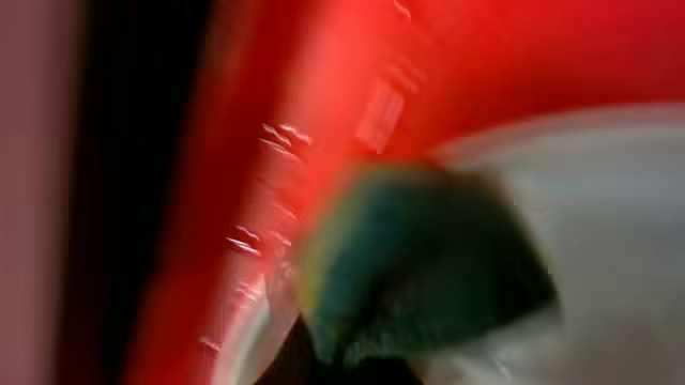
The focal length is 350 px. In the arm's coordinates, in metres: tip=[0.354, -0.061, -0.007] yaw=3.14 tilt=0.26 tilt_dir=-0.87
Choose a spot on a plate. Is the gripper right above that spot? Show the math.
Plate: at (610, 214)
Going straight down, the gripper lands at: (344, 299)
Gap right in the image ≈ 0.068 m
Gap up in the image ≈ 0.030 m
Image right, in the arm's axes = (cos(yaw), sin(yaw)) = (cos(3.14), sin(3.14)) = (-1.000, 0.002)
Image up, in the arm's axes = (-sin(yaw), cos(yaw)) = (-0.002, -1.000)
Move = gap right · image right + gap up · image up = 0.068 · (-1.000, 0.002) + 0.030 · (-0.002, -1.000) = (-0.068, -0.030) m
New position = tip + move = (0.354, -0.061) + (-0.068, -0.030) = (0.286, -0.091) m
Distance to move = √((-0.068)² + (-0.030)²) = 0.074 m
Lined up (within 0.02 m)? 0.074 ≥ 0.02, so no
